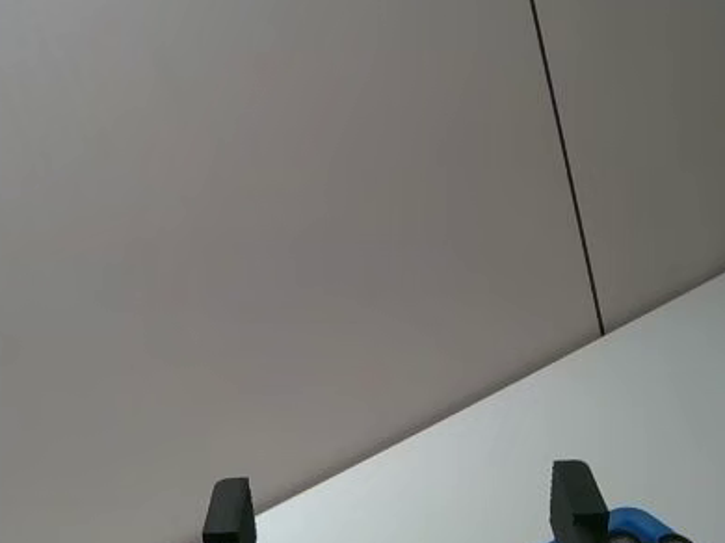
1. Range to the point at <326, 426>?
The camera is separated from the point at <326, 426> by 58cm.
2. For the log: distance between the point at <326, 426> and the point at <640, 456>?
Going straight from the point at <326, 426> to the point at <640, 456> covers 23cm.
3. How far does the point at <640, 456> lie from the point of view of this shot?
The point at <640, 456> lies at roughly 52cm from the camera.
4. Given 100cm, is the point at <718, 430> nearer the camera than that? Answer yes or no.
yes
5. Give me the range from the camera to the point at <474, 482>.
Measured from the camera, the point at <474, 482> is 54cm away.
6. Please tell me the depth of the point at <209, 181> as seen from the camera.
The point at <209, 181> has a depth from the camera of 51cm.
